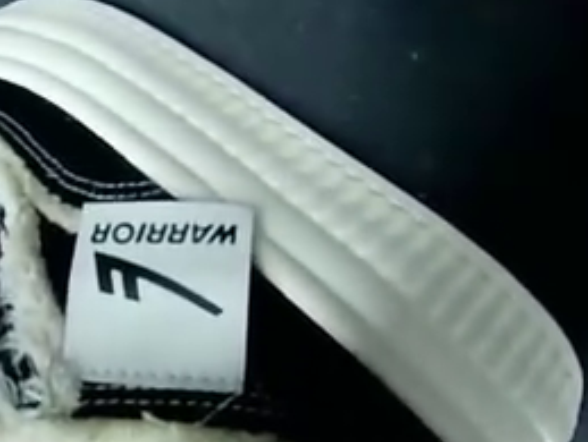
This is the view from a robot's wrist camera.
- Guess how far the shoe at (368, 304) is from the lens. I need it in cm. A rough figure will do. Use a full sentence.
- The range from the camera to the shoe at (368, 304) is 8 cm.
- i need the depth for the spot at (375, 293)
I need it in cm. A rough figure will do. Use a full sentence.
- The z-distance from the camera to the spot at (375, 293) is 8 cm.
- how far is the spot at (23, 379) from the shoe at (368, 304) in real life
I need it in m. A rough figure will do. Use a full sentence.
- The distance separating the shoe at (368, 304) and the spot at (23, 379) is roughly 0.06 m.
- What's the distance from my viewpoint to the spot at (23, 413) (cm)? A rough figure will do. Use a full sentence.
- The spot at (23, 413) sits 7 cm from the camera.
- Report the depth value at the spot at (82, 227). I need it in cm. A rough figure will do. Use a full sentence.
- The distance between the lens and the spot at (82, 227) is 9 cm.
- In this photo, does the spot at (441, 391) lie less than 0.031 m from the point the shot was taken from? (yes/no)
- no
